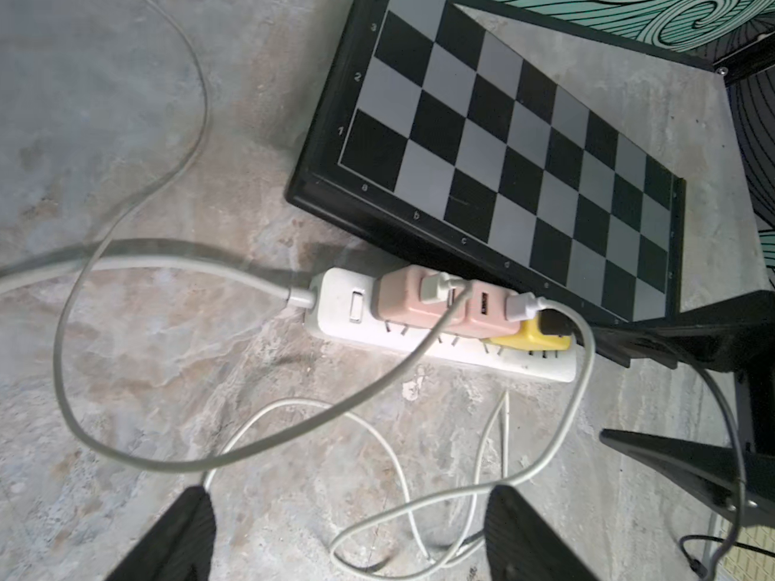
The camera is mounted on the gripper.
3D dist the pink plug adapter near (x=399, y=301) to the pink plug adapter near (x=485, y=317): 5.3 cm
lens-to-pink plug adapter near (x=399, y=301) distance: 22.9 cm
